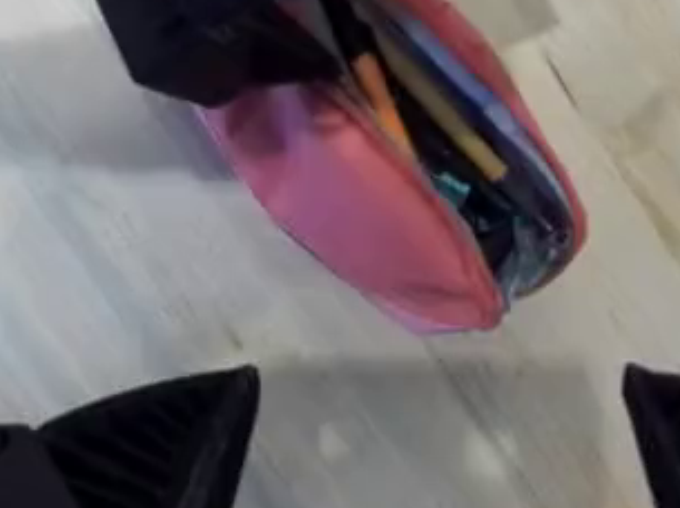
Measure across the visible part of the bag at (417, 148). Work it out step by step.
Actual size: about 11.9 cm
Endpoints: (318, 258), (498, 60)
Size in the image = sqrt((498 - 318)^2 + (258 - 60)^2) = 268 px
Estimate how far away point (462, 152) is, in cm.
36.6
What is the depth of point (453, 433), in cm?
41.3
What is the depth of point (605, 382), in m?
0.425
